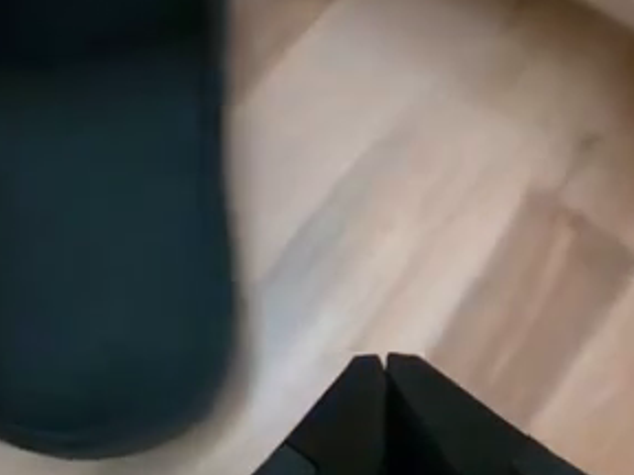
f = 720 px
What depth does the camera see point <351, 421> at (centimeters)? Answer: approx. 7.8cm
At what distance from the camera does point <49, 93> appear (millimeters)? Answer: approx. 221mm
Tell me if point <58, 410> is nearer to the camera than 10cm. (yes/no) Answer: no
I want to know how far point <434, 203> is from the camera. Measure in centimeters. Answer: approx. 22.4cm
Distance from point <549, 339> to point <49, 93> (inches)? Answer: approx. 6.6in
